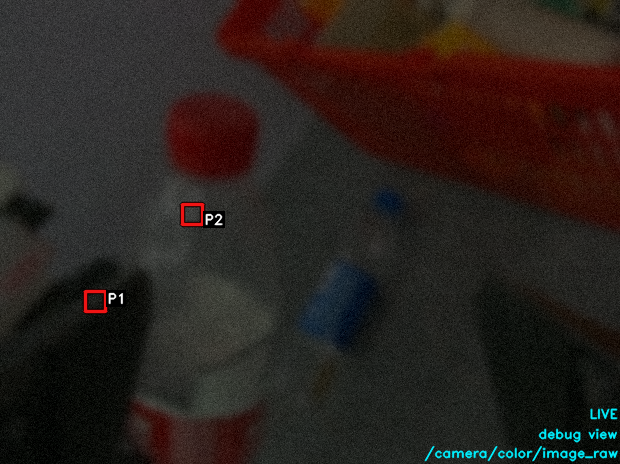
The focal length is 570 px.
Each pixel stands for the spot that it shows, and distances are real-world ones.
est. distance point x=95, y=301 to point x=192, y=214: 3.9 in
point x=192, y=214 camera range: 8.6 in
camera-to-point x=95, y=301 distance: 4.8 in
